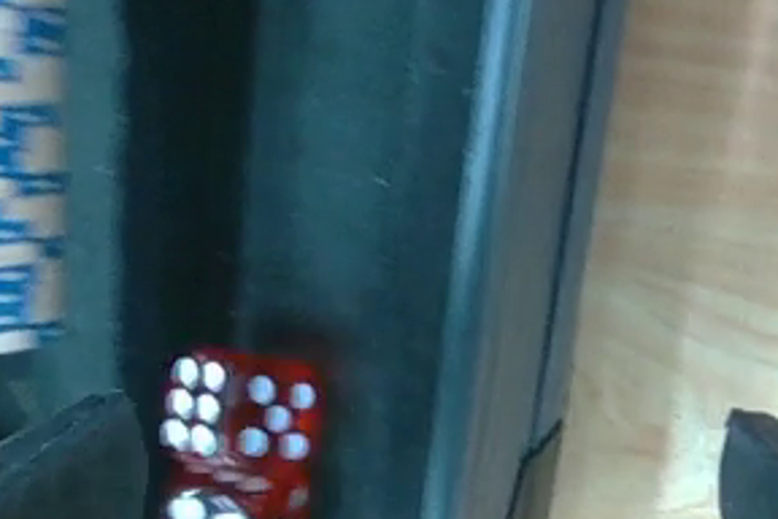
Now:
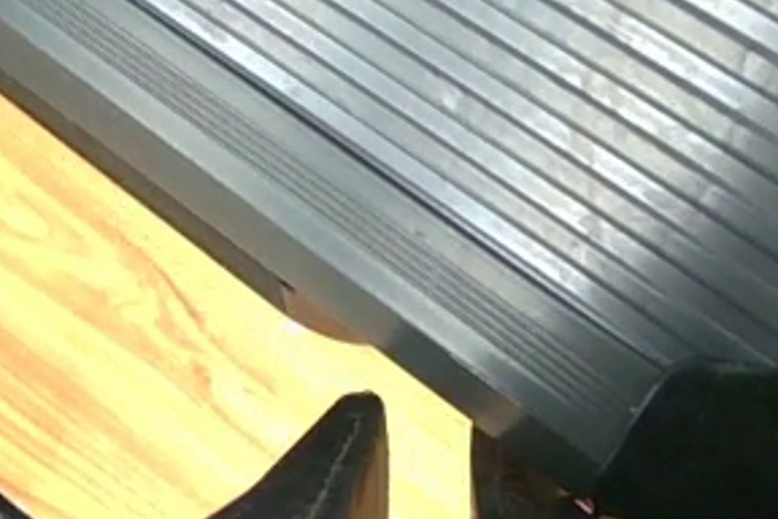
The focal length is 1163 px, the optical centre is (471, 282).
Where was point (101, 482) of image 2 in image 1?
out of view
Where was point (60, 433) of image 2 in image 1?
out of view
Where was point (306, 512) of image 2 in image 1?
on the gripper
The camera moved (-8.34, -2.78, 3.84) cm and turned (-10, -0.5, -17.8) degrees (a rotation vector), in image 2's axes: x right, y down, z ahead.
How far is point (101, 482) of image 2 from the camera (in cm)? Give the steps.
Same point in image 1: out of view, so can't triangulate
Estimated depth ≈ 28.5 cm
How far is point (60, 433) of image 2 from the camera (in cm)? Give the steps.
Same point in image 1: out of view, so can't triangulate
Estimated depth ≈ 28.7 cm
